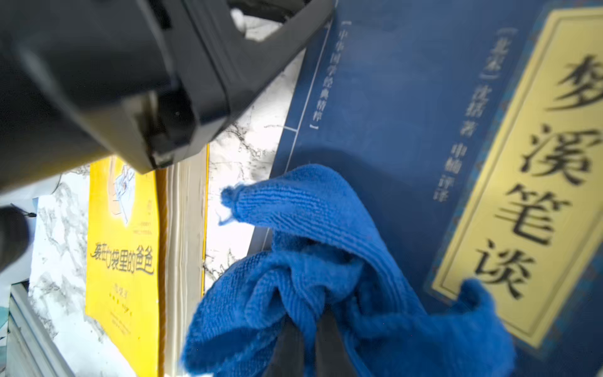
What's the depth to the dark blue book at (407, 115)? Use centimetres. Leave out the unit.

8.9

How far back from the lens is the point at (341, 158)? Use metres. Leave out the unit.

0.101

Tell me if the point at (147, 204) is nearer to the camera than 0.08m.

No.

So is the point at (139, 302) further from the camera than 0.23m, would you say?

No.

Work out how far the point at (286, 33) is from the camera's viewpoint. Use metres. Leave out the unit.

0.076

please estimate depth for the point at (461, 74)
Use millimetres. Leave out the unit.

81

